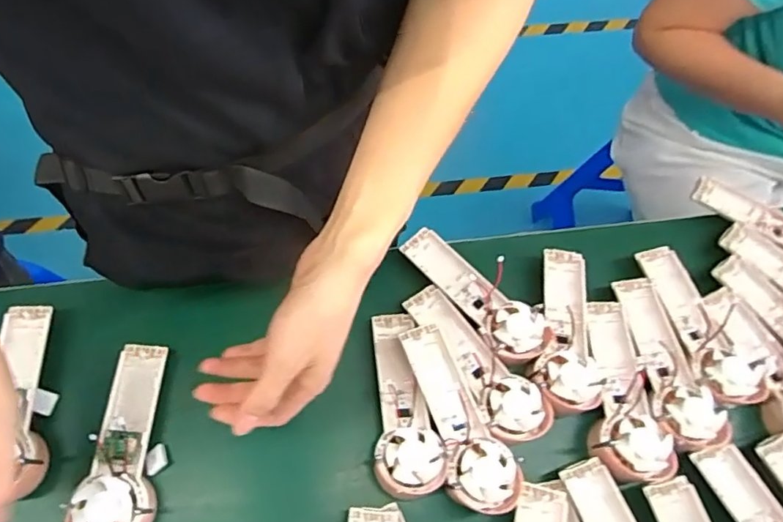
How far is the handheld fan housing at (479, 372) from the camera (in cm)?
52.9
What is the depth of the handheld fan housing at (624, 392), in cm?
52.6
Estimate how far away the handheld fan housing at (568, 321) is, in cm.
54.9
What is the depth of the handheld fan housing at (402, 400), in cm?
51.2
